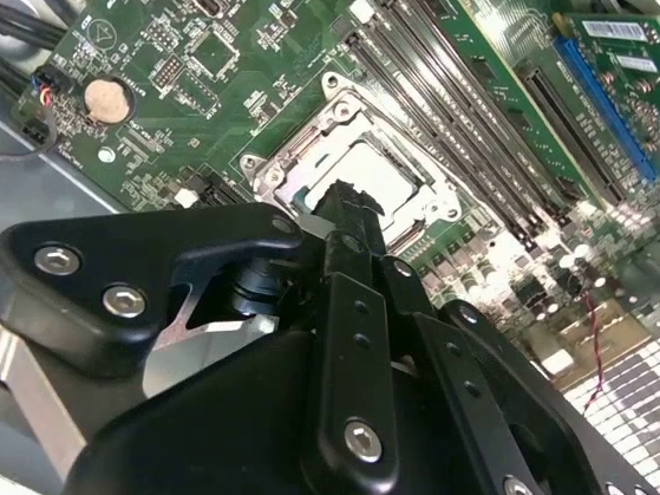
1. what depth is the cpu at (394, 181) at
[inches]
9.1 inches.
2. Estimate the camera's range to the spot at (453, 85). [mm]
215 millimetres.
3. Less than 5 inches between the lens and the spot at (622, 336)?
No.
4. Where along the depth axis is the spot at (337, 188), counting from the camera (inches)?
6.3 inches.
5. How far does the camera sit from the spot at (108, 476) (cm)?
5.1 centimetres.
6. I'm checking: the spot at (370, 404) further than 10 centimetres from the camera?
No.
